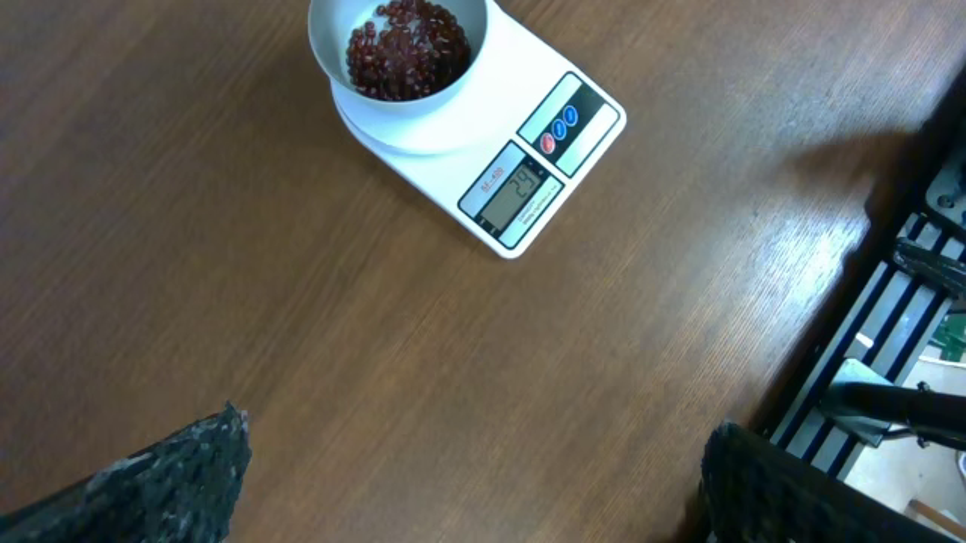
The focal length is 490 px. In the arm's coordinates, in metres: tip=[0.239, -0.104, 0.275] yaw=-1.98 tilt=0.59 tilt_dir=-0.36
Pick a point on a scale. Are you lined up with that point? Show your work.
Scale: pixel (498, 153)
Spot straight below the gripper: (491, 367)
Gap right in the image ≈ 0.003 m
Gap up in the image ≈ 0.163 m
Image right, in the arm's axes = (cos(yaw), sin(yaw)) = (cos(-1.98), sin(-1.98)) = (-0.398, -0.917)
Image up, in the arm's axes = (-sin(yaw), cos(yaw)) = (0.917, -0.398)
Move = gap right × image right + gap up × image up = 0.003 × (-0.398, -0.917) + 0.163 × (0.917, -0.398) = (0.148, -0.068) m
Goal = tip + move = (0.239, -0.104) + (0.148, -0.068) = (0.387, -0.172) m
Distance to move = √(0.148² + (-0.068)²) = 0.163 m
Lined up (within 0.02 m)? 0.163 ≥ 0.02, so no
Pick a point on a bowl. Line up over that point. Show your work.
Bowl: pixel (337, 27)
Spot straight below the gripper: (491, 367)
Gap right in the image ≈ -0.113 m
Gap up in the image ≈ 0.241 m
Image right, in the arm's axes = (cos(yaw), sin(yaw)) = (cos(-1.98), sin(-1.98)) = (-0.398, -0.917)
Image up, in the arm's axes = (-sin(yaw), cos(yaw)) = (0.917, -0.398)
Move = gap right × image right + gap up × image up = -0.113 × (-0.398, -0.917) + 0.241 × (0.917, -0.398) = (0.266, 0.008) m
Goal = tip + move = (0.239, -0.104) + (0.266, 0.008) = (0.505, -0.096) m
Distance to move = √(0.266² + 0.008²) = 0.266 m
Already lined up (within 0.02 m)? 0.266 ≥ 0.02, so no
